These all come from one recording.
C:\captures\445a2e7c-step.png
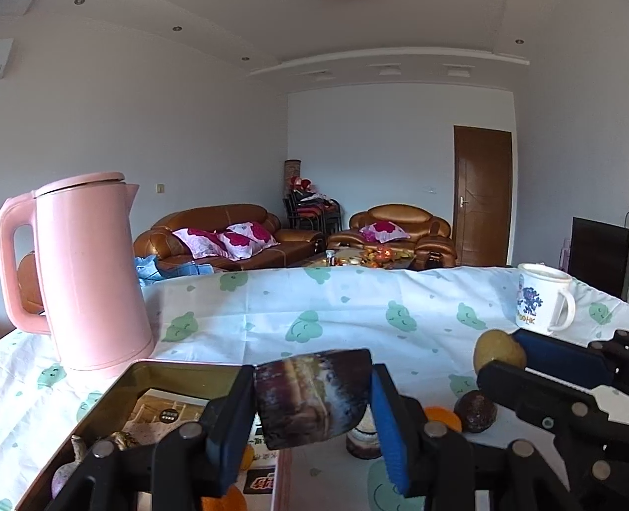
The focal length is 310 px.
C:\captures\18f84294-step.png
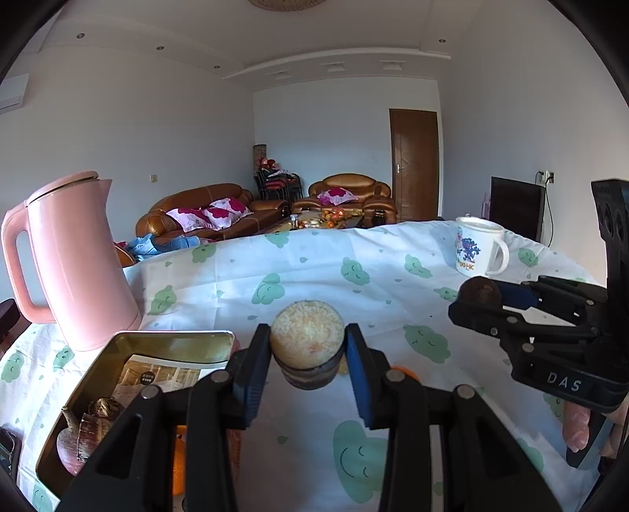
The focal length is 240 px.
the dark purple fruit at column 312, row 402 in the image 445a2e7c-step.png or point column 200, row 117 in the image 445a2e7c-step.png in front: The dark purple fruit at column 312, row 402 in the image 445a2e7c-step.png
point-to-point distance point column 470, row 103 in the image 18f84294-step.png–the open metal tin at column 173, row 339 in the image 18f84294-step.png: 3.76 m
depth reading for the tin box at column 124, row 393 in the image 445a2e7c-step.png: 0.21 m
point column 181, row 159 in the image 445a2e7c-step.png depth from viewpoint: 2.90 m
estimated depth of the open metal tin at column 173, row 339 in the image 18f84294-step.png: 0.20 m
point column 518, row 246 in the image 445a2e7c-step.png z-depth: 3.58 m
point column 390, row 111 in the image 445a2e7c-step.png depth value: 4.12 m
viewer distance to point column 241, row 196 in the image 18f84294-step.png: 3.48 m
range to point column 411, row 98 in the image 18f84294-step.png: 3.21 m
